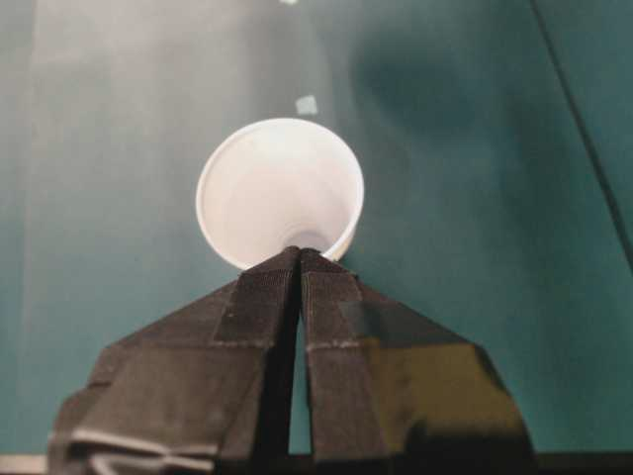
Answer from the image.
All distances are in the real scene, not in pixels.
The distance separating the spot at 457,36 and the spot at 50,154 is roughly 272 millimetres.
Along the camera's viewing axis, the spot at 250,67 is 402 millimetres out.
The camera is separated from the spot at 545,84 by 367 millimetres.
